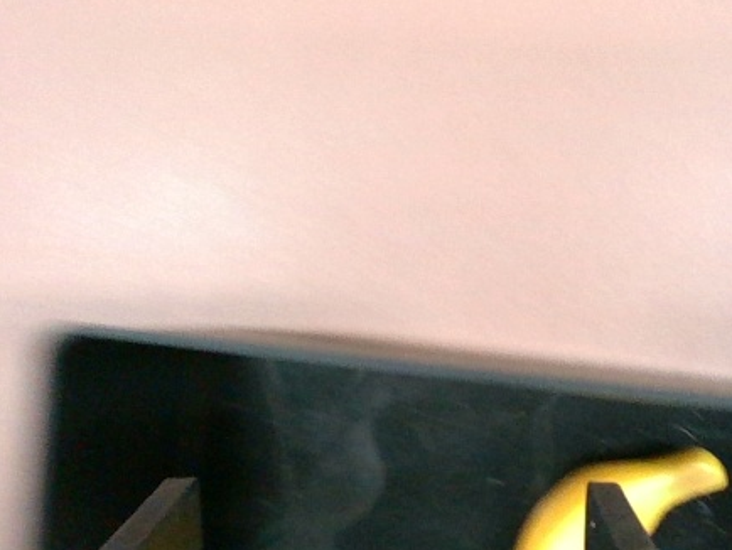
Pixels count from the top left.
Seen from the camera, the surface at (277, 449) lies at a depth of 312 mm.
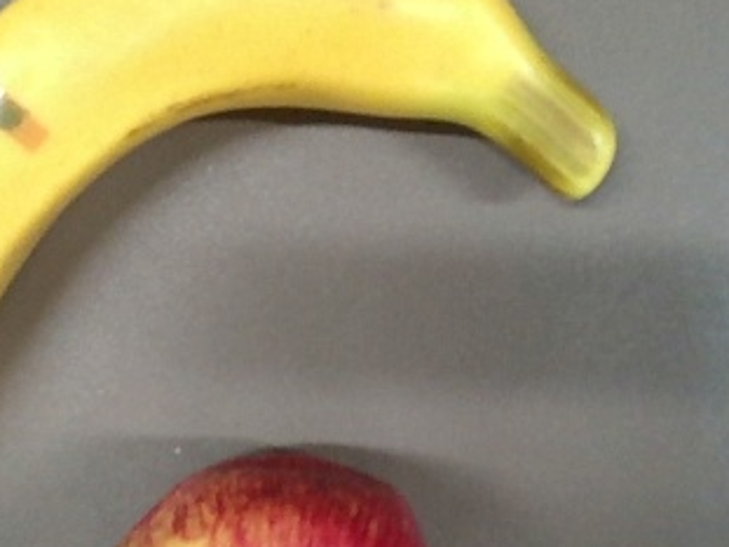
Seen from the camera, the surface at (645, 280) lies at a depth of 201 mm.
